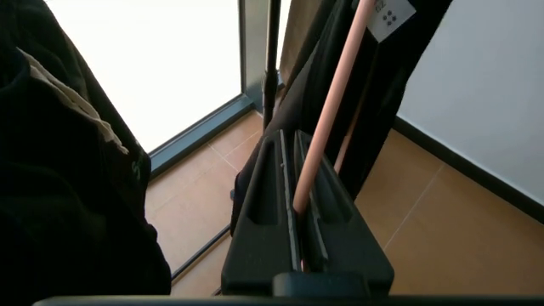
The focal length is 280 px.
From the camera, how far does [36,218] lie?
0.216m

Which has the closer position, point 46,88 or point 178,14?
point 46,88

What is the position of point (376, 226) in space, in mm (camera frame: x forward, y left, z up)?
(1196, -467, -319)

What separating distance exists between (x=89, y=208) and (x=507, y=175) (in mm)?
1545

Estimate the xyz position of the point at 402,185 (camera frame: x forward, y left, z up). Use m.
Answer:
(1.317, -0.637, -0.156)

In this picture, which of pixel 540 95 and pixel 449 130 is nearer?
pixel 540 95

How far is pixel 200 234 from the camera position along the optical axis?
115.6 centimetres

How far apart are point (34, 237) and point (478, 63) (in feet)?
4.472

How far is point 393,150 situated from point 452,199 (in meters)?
0.350

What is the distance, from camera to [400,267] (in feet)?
3.606

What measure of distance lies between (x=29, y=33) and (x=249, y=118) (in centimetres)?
125.8

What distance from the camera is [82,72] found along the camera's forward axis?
396mm

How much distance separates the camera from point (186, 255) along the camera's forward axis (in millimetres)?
1105

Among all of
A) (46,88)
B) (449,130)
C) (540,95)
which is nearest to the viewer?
(46,88)

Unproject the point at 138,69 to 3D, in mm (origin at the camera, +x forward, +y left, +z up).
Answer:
(1117, 535, 342)

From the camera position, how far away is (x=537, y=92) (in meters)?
0.975

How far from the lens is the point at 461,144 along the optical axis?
1.291 m

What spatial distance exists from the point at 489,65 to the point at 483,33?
0.397 ft

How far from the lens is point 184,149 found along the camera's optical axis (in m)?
1.356

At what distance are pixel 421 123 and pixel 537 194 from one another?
542 mm

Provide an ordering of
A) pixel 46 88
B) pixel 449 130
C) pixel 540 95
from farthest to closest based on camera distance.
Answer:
pixel 449 130, pixel 540 95, pixel 46 88

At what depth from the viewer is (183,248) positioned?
1120 mm
